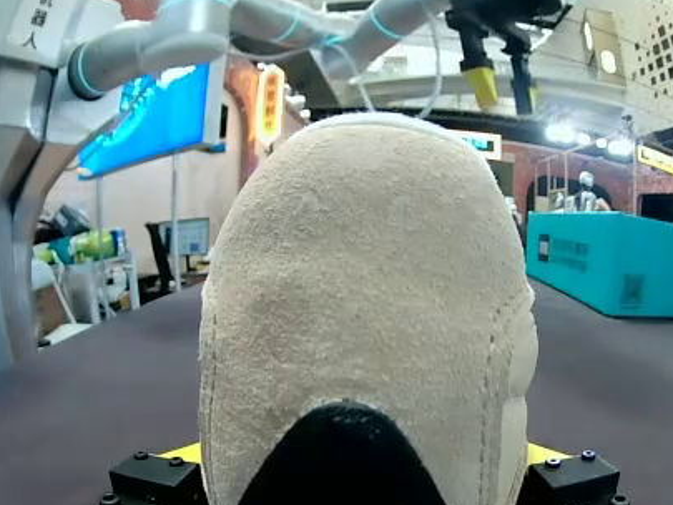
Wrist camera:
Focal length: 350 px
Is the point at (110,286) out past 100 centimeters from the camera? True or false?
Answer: True.
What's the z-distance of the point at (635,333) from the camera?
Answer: Estimated at 11.4 inches.
